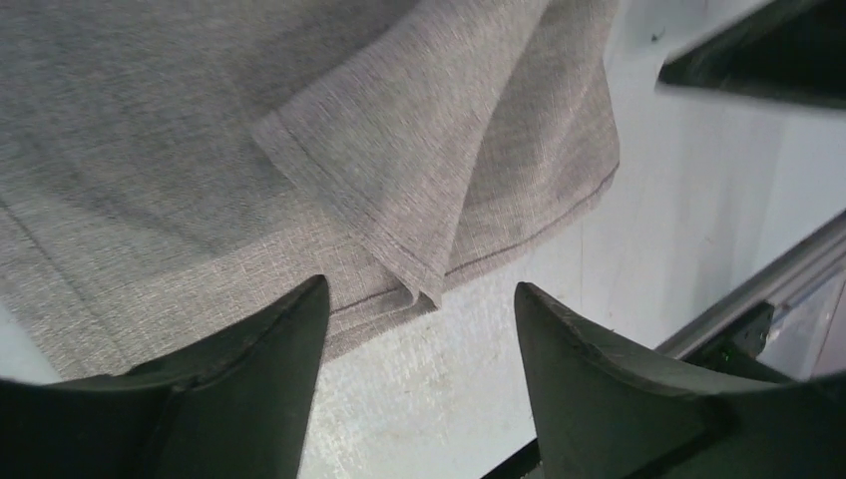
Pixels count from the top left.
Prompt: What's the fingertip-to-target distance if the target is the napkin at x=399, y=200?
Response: Roughly 1.7 inches

